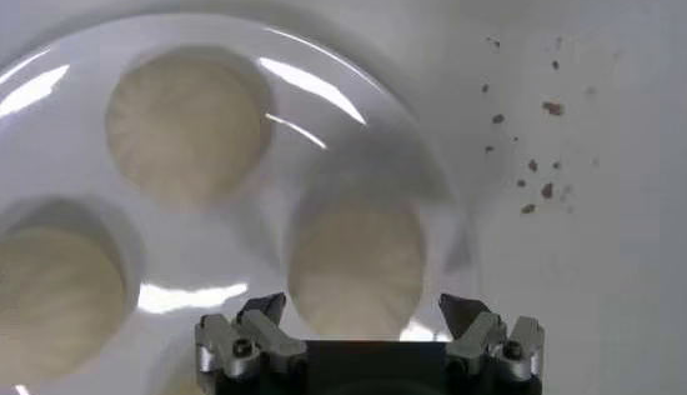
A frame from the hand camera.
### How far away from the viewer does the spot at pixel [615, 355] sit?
about 11.4 inches

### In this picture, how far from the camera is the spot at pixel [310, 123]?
about 9.7 inches

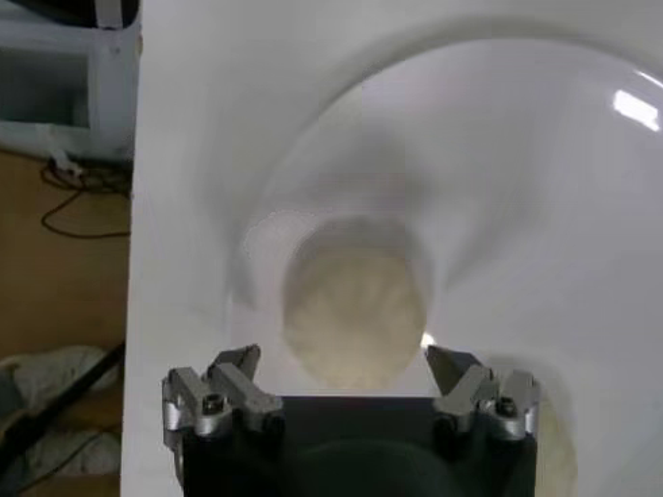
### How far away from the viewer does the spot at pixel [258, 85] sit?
about 10.5 inches

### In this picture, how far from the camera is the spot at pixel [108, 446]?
about 36.9 inches

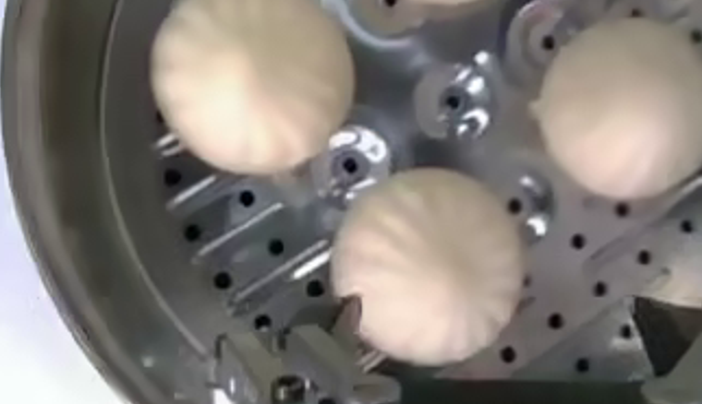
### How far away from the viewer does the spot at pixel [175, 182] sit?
about 12.1 inches

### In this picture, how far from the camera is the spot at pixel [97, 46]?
about 11.4 inches

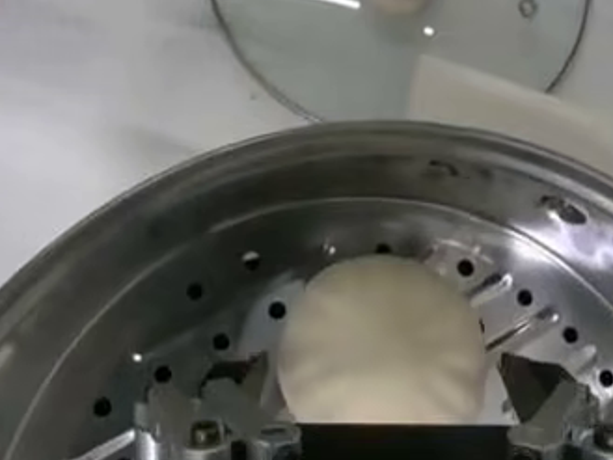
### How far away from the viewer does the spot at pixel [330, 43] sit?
about 16.7 inches

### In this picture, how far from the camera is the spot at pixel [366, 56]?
about 16.6 inches

